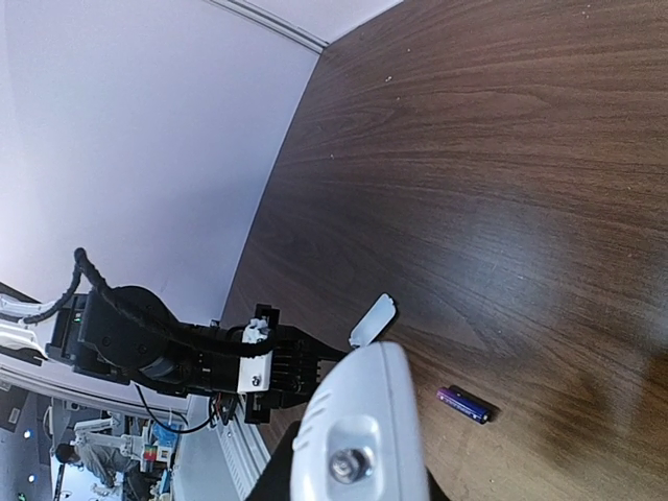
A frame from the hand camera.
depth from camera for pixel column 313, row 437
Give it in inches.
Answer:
2.7 in
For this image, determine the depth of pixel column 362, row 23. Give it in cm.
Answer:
63.4 cm
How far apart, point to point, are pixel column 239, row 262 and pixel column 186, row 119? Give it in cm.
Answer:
33.8 cm
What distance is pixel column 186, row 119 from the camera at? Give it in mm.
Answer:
690 mm
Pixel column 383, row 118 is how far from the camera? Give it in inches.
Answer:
16.4 in
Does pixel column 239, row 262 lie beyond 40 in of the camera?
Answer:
No
